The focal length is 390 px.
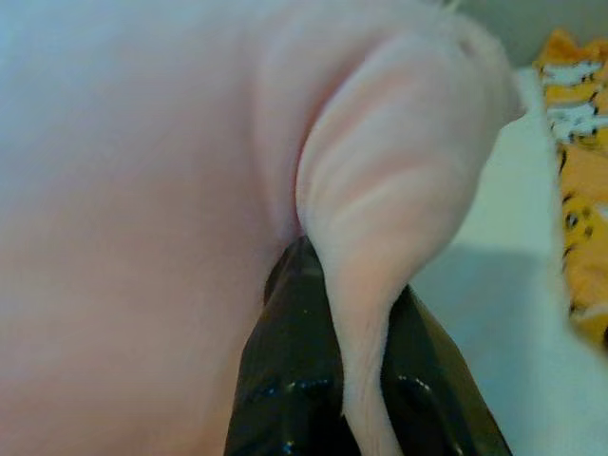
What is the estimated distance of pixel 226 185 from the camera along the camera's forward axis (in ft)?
0.338

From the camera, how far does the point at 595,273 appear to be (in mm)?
314

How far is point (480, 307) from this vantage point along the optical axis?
32.8cm

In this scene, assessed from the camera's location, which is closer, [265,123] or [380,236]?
[380,236]

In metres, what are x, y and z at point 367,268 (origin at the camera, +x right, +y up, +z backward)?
(0.011, -0.007, -0.063)

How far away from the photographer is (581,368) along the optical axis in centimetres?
26.3

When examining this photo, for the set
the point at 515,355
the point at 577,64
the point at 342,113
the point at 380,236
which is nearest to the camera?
the point at 380,236

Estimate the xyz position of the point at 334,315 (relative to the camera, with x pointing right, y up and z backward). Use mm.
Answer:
(5, -15, -62)

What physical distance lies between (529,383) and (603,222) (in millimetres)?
207

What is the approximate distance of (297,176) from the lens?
0.094 metres

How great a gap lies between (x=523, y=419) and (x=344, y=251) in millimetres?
255

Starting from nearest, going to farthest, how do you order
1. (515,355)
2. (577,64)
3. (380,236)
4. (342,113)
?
(380,236) < (342,113) < (515,355) < (577,64)

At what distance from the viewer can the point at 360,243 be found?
0.216 feet

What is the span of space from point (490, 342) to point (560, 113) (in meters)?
0.527

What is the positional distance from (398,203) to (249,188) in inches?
1.83

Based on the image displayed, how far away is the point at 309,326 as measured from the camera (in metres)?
0.060

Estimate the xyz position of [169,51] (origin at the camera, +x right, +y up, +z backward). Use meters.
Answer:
(-0.037, 0.047, -0.105)

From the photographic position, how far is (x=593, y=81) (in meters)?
0.742

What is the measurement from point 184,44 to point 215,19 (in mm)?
11

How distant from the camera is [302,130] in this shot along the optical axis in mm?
97

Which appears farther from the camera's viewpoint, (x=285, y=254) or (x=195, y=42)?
(x=195, y=42)

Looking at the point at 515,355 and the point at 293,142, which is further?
the point at 515,355

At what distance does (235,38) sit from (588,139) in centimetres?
60.4
